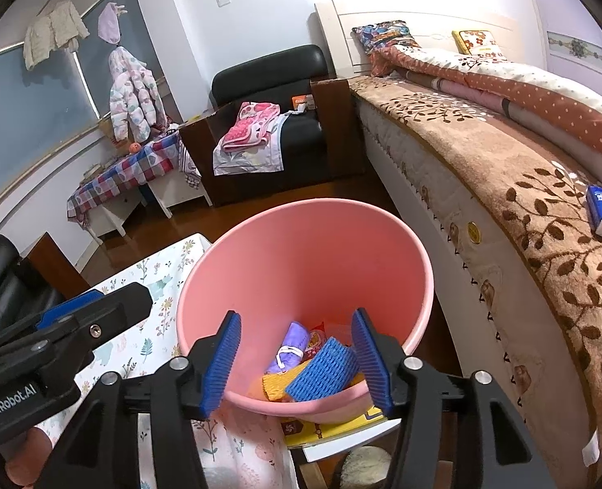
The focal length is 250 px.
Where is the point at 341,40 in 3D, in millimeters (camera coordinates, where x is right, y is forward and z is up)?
(279, 1253, 1361)

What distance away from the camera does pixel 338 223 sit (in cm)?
28.4

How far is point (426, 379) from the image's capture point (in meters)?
0.06

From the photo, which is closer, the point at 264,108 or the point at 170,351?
the point at 170,351

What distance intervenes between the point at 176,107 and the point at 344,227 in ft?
6.62

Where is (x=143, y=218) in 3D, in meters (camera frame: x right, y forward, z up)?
(-1.305, 1.789, 0.226)

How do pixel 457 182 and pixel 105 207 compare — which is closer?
pixel 457 182

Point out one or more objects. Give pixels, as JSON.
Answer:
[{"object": "blue foam net", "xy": [321, 373]}]

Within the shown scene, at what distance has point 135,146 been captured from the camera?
1273 millimetres

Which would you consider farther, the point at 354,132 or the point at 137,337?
the point at 354,132

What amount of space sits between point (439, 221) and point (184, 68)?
76.43 inches

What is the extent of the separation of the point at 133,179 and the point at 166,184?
0.24 m

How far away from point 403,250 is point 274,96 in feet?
5.05

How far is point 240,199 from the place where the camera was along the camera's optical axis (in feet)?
4.72

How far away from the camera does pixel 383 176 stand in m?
1.01

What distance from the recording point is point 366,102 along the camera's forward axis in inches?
34.86

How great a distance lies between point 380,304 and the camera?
0.963 feet

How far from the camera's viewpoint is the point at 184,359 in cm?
7.2
